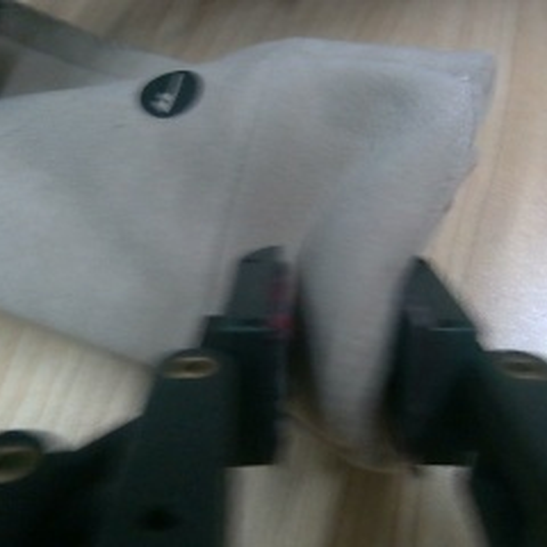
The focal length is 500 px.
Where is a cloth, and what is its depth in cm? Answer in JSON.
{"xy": [76, 210], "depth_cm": 13.0}
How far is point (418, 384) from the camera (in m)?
0.077
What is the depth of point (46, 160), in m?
0.139
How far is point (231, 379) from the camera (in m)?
0.070
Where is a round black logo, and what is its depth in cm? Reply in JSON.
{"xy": [174, 83], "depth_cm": 14.3}
